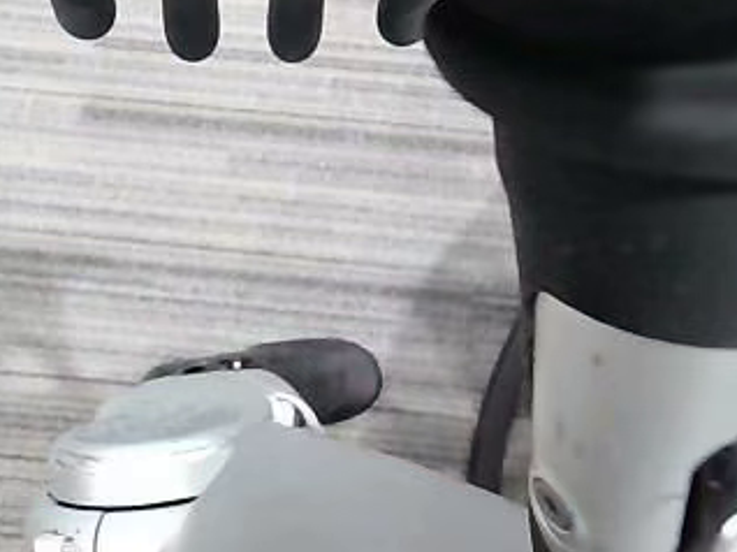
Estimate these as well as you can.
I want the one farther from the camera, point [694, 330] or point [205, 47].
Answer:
Point [205, 47].
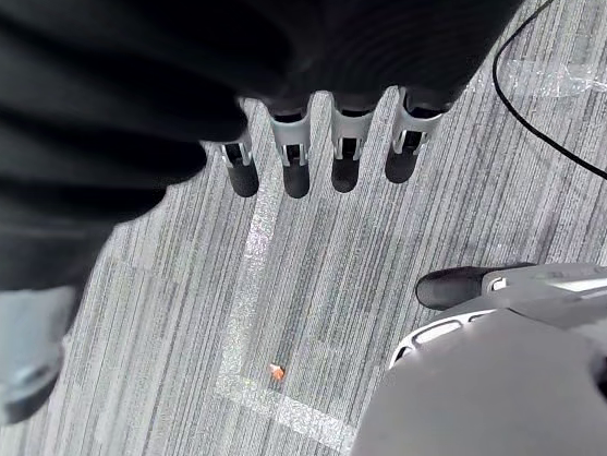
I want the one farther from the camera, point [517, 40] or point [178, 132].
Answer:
Point [517, 40].
